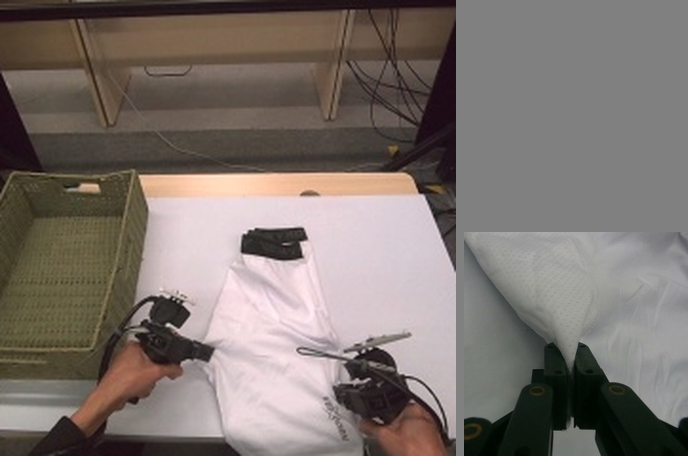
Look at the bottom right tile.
depth from camera for the point at (585, 263)
A) 154 mm B) 257 mm C) 92 mm D) 55 mm
A
For this image, determine the depth of the cloth located at (570, 308).
A) 103 mm B) 203 mm
A
Next, the distance between the cloth located at (570, 308) and the point at (665, 371).
A) 124 mm B) 250 mm
A
Length of the straight line joining the point at (658, 406) and the point at (674, 281)?
A) 243 mm B) 117 mm
B
Which has the larger distance to the camera, the point at (581, 436) or the point at (658, 406)?
A) the point at (581, 436) B) the point at (658, 406)
B
